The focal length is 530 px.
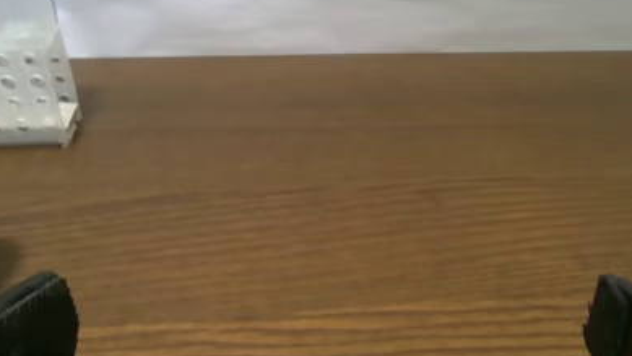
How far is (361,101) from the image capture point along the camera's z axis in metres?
0.535

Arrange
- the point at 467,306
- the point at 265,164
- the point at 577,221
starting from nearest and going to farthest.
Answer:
the point at 467,306 → the point at 577,221 → the point at 265,164

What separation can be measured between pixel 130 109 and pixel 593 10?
0.548m

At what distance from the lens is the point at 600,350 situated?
0.095 m

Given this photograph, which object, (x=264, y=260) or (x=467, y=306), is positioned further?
(x=264, y=260)

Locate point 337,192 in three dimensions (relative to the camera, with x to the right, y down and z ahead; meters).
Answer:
(0.017, 0.011, 0.411)

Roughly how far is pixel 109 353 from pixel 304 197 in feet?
0.564

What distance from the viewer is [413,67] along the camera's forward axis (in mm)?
606

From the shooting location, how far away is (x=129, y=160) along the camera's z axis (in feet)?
1.452

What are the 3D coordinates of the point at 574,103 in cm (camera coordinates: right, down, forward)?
(27.0, -7.8, 54.4)

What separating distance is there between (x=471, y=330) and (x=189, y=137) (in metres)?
0.288

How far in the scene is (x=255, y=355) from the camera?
0.293m

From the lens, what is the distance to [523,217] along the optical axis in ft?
1.285

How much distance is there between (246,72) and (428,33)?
0.731ft

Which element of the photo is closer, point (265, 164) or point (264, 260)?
point (264, 260)

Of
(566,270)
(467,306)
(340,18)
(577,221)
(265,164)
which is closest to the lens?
(467,306)

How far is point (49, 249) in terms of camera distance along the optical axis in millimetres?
355

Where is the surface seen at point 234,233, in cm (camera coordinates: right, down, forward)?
(-5.6, 3.8, 37.2)

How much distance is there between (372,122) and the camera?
0.499 meters

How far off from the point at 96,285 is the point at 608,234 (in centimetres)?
34.6

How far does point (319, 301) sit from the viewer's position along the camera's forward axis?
0.324 m

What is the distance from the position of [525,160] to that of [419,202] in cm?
12.0

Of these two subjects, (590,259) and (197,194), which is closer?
(590,259)
